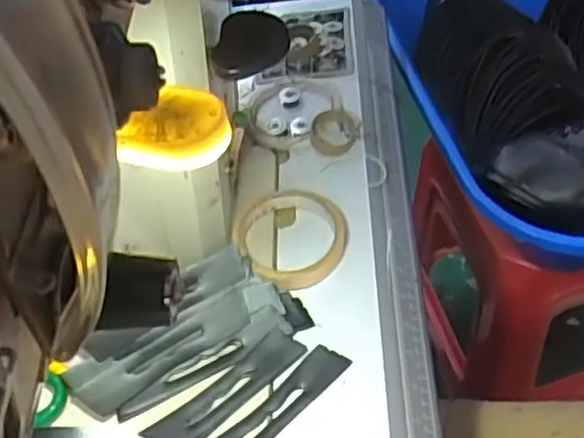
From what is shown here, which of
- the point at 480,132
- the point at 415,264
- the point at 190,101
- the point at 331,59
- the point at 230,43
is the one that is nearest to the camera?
the point at 190,101

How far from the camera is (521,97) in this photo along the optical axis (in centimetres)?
78.9

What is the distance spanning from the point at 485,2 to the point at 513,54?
16.4 cm

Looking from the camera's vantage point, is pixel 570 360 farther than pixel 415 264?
Yes

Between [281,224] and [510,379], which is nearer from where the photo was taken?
[281,224]

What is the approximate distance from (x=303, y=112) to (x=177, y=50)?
0.279 metres

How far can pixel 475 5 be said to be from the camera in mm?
964

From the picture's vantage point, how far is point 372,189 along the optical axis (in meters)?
0.596

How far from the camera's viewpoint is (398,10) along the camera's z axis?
1.001m

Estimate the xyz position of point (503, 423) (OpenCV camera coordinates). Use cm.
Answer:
(18.1, 17.6, 59.5)

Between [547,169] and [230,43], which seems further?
[547,169]

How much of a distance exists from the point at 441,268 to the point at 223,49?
3.526ft

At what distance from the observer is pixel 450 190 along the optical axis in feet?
3.295

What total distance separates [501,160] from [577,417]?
267mm

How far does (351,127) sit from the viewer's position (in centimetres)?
64.7

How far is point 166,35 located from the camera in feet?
1.221

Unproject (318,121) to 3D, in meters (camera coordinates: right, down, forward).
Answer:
(0.024, -0.089, 0.632)

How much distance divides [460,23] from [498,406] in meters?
0.539

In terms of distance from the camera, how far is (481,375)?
100.7cm

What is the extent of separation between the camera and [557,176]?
690mm

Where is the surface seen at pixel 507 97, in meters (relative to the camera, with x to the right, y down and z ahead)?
(0.248, -0.139, 0.799)

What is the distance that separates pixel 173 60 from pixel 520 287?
577 millimetres

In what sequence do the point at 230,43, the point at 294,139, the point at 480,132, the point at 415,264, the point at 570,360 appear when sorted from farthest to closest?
1. the point at 570,360
2. the point at 480,132
3. the point at 294,139
4. the point at 415,264
5. the point at 230,43
